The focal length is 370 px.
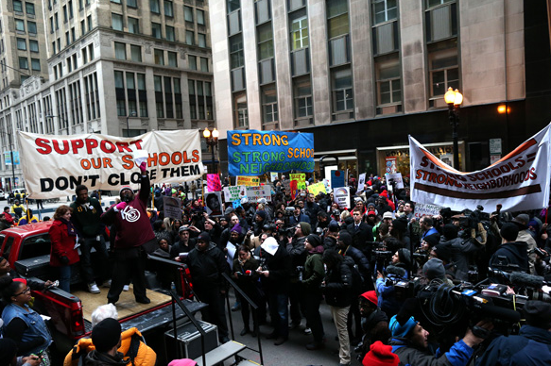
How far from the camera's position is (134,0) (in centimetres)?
4913

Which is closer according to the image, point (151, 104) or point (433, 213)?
point (433, 213)

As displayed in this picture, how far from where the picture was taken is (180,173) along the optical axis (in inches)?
383

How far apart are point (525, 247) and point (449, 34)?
59.6ft

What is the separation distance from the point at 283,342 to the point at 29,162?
6.09 m

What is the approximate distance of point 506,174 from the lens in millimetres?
5774

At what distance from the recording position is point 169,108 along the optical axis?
2052 inches

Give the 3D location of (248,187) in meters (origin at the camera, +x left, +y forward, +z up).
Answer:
(0.91, 12.35, -0.14)

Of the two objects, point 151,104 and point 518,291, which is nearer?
point 518,291

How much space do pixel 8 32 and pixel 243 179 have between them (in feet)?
254

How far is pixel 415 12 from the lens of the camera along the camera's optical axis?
20.7 m

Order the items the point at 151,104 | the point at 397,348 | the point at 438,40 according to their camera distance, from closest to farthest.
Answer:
the point at 397,348 < the point at 438,40 < the point at 151,104

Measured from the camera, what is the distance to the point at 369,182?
18.5m

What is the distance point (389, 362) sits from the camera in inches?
103

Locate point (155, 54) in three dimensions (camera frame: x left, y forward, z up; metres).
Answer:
(16.47, 51.08, 17.70)

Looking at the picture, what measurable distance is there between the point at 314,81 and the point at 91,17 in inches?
1448

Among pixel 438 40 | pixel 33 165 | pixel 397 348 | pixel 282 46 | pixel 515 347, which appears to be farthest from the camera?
pixel 282 46

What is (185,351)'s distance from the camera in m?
4.59

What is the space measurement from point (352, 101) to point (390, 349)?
22797 millimetres

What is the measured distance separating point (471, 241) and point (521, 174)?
49.7 inches

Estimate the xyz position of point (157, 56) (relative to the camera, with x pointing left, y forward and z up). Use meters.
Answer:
(16.27, 51.27, 17.50)

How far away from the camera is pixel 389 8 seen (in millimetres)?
21941
